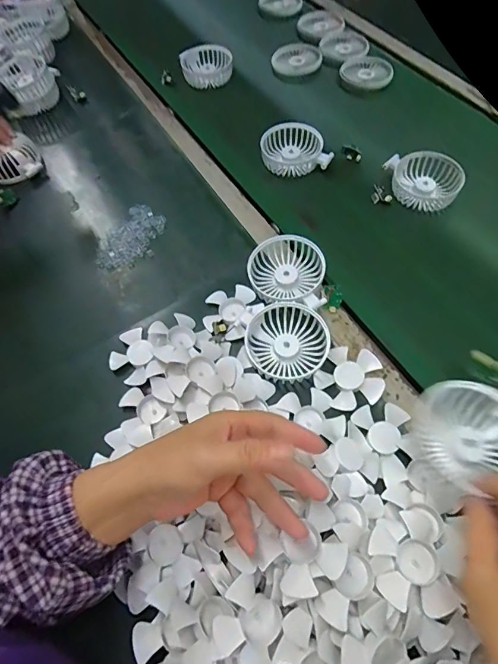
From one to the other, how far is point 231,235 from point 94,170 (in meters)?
0.261

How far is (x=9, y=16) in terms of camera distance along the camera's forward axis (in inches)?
32.69

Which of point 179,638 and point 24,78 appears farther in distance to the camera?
point 24,78

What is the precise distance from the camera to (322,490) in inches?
12.23

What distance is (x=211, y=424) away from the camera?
299mm

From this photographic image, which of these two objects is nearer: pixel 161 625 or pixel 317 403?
pixel 161 625

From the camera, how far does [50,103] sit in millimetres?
723

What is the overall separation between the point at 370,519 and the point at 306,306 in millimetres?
221

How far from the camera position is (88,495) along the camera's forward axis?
287 millimetres

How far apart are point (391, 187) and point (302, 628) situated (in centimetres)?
52.4

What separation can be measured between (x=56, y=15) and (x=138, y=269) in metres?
0.698

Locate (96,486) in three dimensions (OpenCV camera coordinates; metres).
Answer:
(-0.107, 0.108, 0.288)

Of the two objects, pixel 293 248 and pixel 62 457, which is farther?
pixel 293 248

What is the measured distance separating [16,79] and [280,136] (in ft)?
1.649

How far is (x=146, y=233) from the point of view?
0.560m

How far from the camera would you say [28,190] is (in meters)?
0.632

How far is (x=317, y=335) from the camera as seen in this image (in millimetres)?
459

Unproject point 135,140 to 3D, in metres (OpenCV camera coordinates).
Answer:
(-0.185, -0.313, 0.670)

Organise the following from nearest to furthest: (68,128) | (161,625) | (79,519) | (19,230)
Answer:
(79,519) < (161,625) < (19,230) < (68,128)

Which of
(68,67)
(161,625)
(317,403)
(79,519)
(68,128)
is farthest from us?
(68,67)

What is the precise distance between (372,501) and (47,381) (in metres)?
0.384

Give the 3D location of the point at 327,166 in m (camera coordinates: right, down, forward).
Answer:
(0.114, -0.242, 0.599)

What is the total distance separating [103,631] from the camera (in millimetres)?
355
